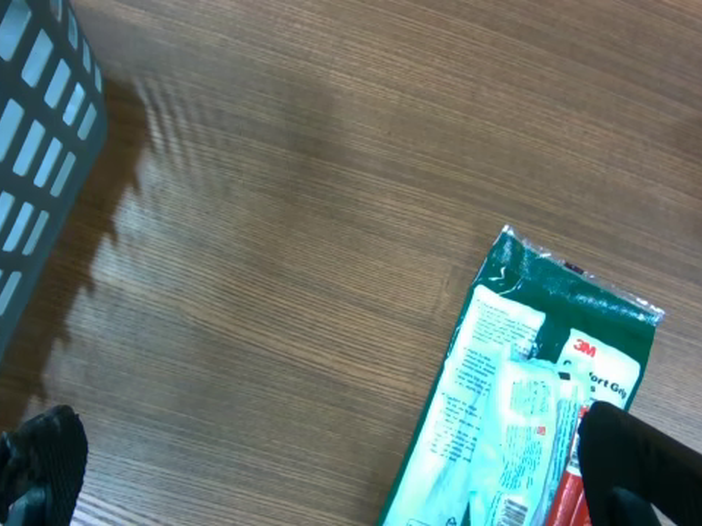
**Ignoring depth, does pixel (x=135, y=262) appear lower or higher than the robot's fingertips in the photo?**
In the photo, pixel (x=135, y=262) appears higher than the robot's fingertips.

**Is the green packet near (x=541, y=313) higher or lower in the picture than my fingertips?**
The green packet near (x=541, y=313) is higher in the picture.

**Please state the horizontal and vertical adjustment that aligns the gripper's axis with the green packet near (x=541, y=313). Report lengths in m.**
Go 0.143 m to the right and 0.101 m down.

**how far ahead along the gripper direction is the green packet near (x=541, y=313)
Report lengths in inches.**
8.1 in forward.

